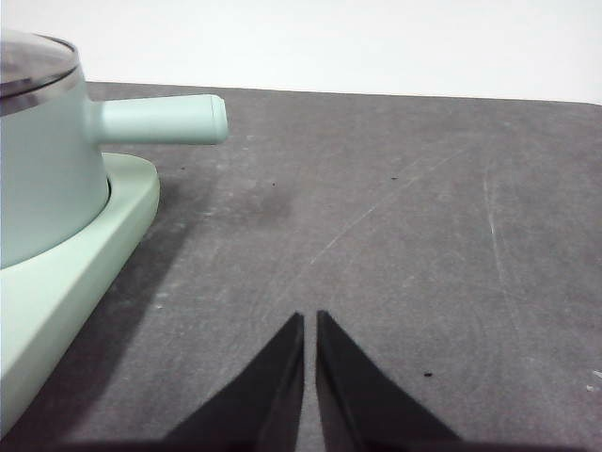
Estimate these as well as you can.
Input: Would you say the stubby side handle at (161, 121) is wider than 4 centimeters? Yes or no?
Output: No
Input: What distance separates the stubby side handle at (161, 121) from the camera? Report lengths in cm.
Output: The stubby side handle at (161, 121) lies at roughly 26.3 centimeters from the camera.
Input: Checking: how far is the small steamer at (43, 161) from my camera right now? Report lengths in cm.
Output: Seen from the camera, the small steamer at (43, 161) lies at a depth of 22.5 centimeters.
